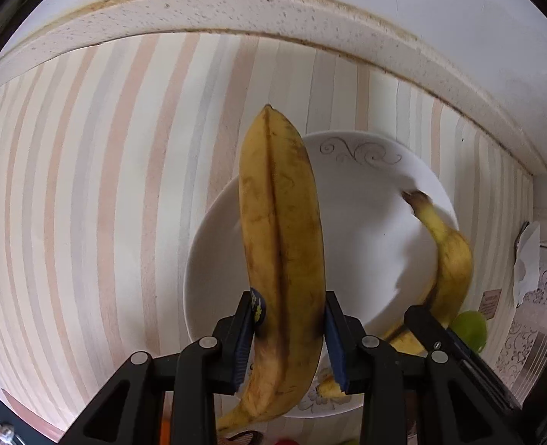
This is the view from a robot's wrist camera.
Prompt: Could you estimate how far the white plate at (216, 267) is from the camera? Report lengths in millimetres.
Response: around 124 millimetres

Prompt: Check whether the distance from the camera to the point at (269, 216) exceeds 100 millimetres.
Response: no

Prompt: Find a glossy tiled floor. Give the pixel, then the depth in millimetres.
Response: I can't tell, because I don't see any glossy tiled floor.

